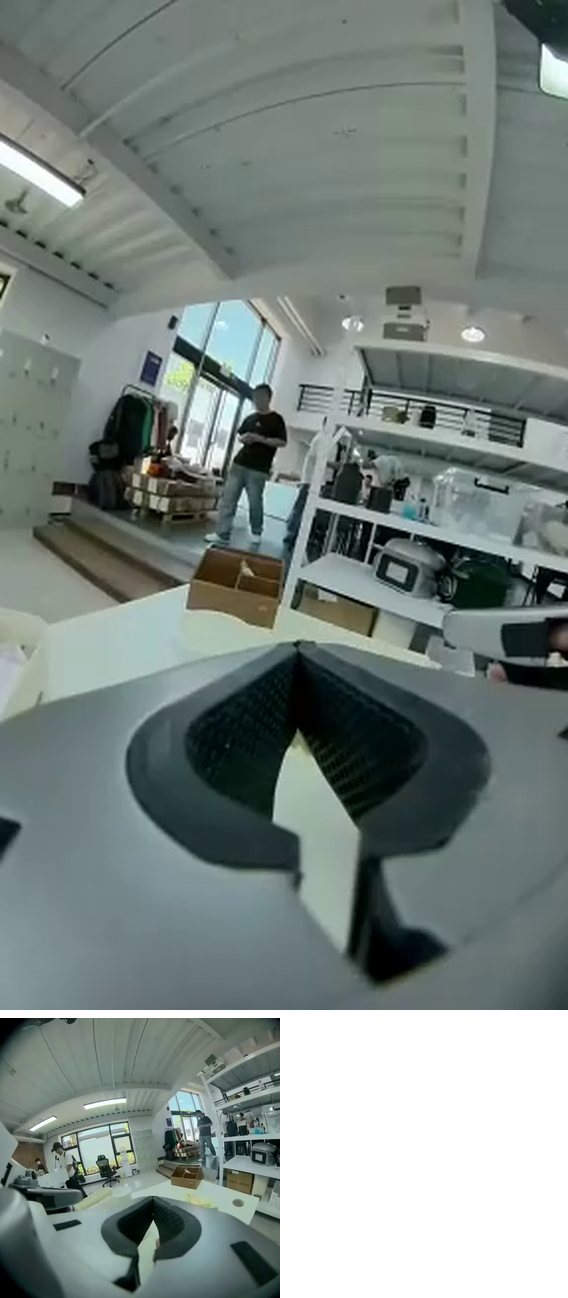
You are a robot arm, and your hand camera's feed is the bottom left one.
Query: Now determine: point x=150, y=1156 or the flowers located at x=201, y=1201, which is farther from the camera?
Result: The farther one is point x=150, y=1156.
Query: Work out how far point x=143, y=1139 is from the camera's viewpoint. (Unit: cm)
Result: Point x=143, y=1139 sits about 343.3 centimeters away.
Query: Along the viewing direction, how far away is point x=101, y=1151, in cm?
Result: Approximately 375.8 centimeters.
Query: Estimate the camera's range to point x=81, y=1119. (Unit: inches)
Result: Roughly 122.6 inches.
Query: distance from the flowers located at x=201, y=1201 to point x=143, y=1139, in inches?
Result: About 132.1 inches.
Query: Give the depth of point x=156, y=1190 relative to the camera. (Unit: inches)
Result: About 22.5 inches.
